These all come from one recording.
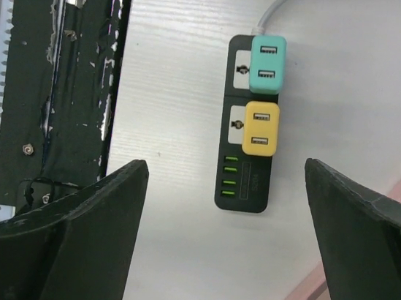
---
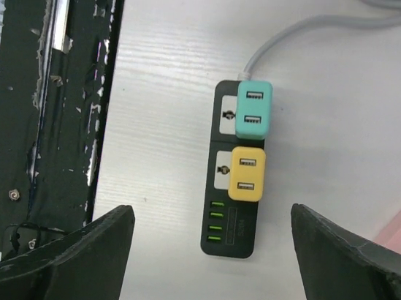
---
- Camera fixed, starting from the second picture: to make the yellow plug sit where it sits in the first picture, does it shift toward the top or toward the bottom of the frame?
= toward the top
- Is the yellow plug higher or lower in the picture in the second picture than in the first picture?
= lower
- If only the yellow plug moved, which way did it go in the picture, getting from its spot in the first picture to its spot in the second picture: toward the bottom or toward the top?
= toward the bottom
